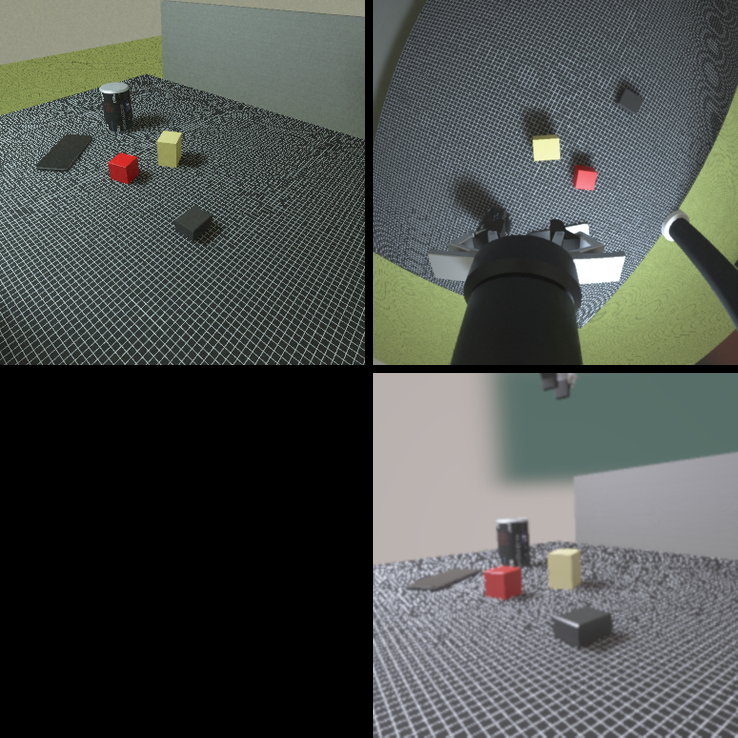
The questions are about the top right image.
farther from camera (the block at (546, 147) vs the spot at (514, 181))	spot at (514, 181)
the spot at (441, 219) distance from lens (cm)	52.2
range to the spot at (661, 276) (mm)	1693
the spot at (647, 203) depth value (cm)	55.6
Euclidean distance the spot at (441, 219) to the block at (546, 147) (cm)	33.4
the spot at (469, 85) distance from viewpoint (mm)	424
